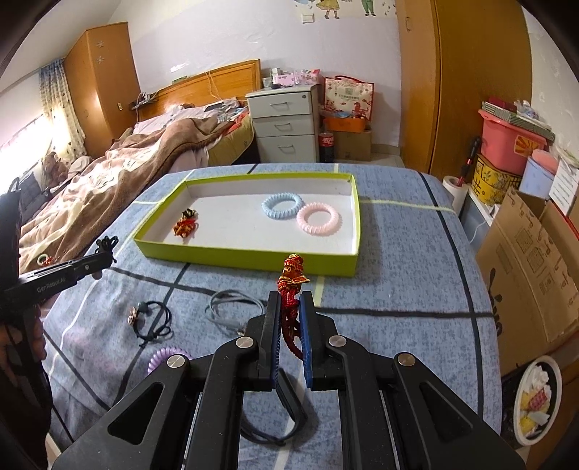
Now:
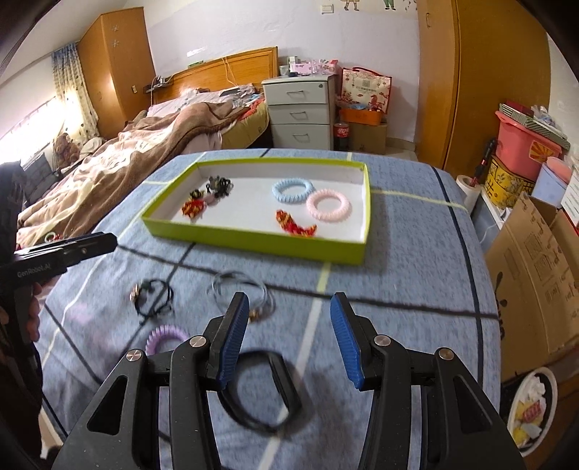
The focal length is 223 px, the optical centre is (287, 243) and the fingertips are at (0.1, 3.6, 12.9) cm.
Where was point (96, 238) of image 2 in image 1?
[96, 256]
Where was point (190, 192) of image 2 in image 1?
[182, 212]
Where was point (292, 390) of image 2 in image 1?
[296, 402]
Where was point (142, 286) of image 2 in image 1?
[139, 309]
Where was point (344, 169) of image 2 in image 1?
[332, 181]
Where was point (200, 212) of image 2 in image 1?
[192, 231]
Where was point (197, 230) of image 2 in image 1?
[190, 250]
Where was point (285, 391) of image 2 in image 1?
[290, 404]
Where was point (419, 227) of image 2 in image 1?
[409, 233]
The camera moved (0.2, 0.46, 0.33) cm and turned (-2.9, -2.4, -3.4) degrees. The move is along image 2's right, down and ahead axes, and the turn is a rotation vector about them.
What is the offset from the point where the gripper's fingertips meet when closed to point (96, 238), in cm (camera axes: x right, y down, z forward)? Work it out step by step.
Match in image 1: (96, 256)
Lens distortion: too large to triangulate
Depth ~ 14.4 cm
Right of the camera ~ -17.1 cm
Down from the camera ~ -0.4 cm
Offset = (right, down, depth) - fingertips = (-17.1, -0.4, 14.4) - (0.1, 3.6, 12.9) = (-17.2, -4.0, 1.5) cm
Would closing now pinch that exact spot? no
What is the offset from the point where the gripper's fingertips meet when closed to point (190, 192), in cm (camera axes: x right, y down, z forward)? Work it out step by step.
Match in image 1: (182, 212)
Lens distortion: small
Corrected for the turn = (182, 212) rotated by (2.9, 2.4, 3.4) degrees = (195, 195)
Shift in x = 195 - 190 = 5 px, too small to triangulate
Depth ~ 30.4 cm
Right of the camera ~ -14.6 cm
Down from the camera ~ -7.5 cm
Offset = (right, down, depth) - fingertips = (-14.6, -7.5, 30.4) - (0.1, 3.6, 12.9) = (-14.7, -11.1, 17.5) cm
Would closing now pinch that exact spot? no
